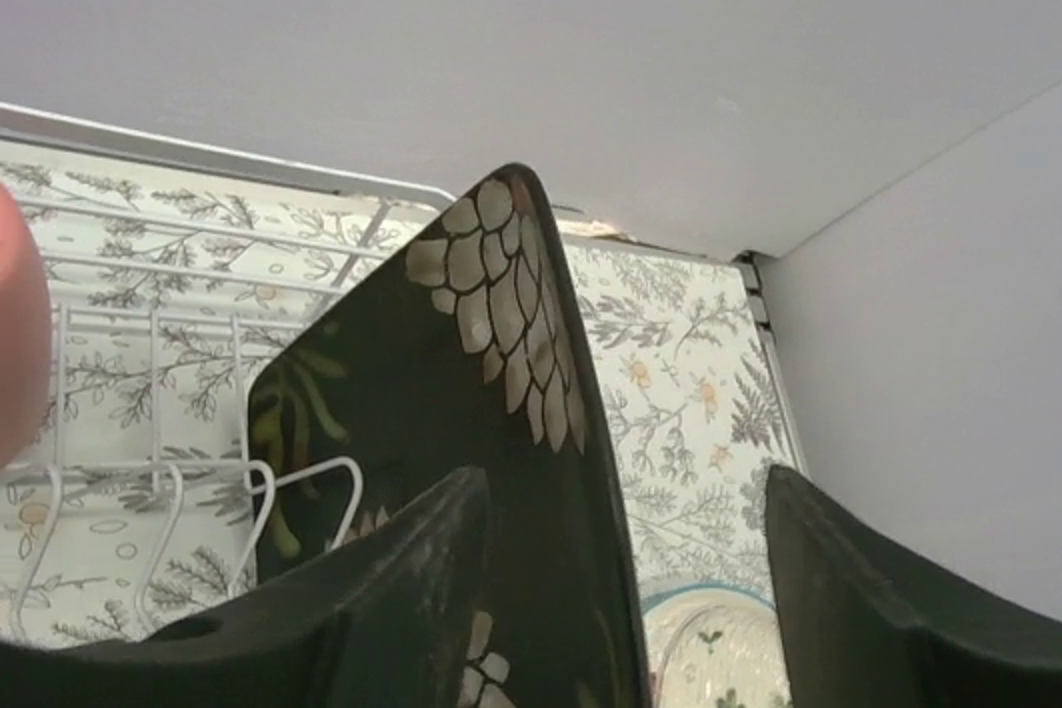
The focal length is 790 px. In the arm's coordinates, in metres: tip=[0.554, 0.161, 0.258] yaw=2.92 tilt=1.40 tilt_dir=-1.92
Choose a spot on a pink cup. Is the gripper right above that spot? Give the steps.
Pink cup: at (21, 291)
Going straight down, the gripper lands at: (501, 546)
Gap right in the image ≈ -0.112 m
Gap up in the image ≈ 0.058 m
Image right, in the arm's axes = (cos(yaw), sin(yaw)) = (cos(2.92), sin(2.92)) = (-0.976, 0.220)
Image up, in the arm's axes = (-sin(yaw), cos(yaw)) = (-0.220, -0.976)
Move = gap right × image right + gap up × image up = -0.112 × (-0.976, 0.220) + 0.058 × (-0.220, -0.976) = (0.097, -0.081) m
New position = tip + move = (0.554, 0.161) + (0.097, -0.081) = (0.651, 0.080) m
Length of the move = √(0.097² + (-0.081)²) = 0.126 m
Lined up (within 0.02 m)? 0.126 ≥ 0.02, so no
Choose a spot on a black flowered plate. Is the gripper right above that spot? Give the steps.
Black flowered plate: at (453, 361)
Going straight down, the gripper lands at: (501, 546)
Gap right in the image ≈ -0.011 m
Gap up in the image ≈ 0.055 m
Image right, in the arm's axes = (cos(yaw), sin(yaw)) = (cos(2.92), sin(2.92)) = (-0.976, 0.220)
Image up, in the arm's axes = (-sin(yaw), cos(yaw)) = (-0.220, -0.976)
Move = gap right × image right + gap up × image up = -0.011 × (-0.976, 0.220) + 0.055 × (-0.220, -0.976) = (-0.001, -0.056) m
New position = tip + move = (0.554, 0.161) + (-0.001, -0.056) = (0.553, 0.105) m
Length of the move = √((-0.001)² + (-0.056)²) = 0.056 m
Lined up (within 0.02 m)? 0.056 ≥ 0.02, so no
